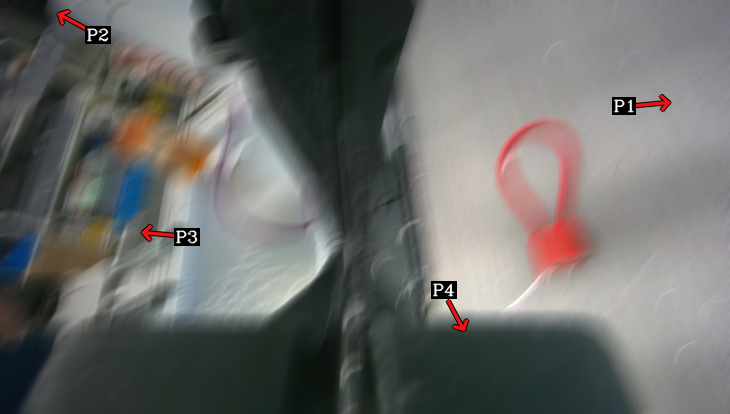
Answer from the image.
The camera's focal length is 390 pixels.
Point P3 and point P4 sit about 334 cm from each other.
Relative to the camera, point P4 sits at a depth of 3 cm.
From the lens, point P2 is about 32 cm away.
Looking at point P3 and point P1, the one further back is point P3.
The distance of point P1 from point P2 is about 51 cm.
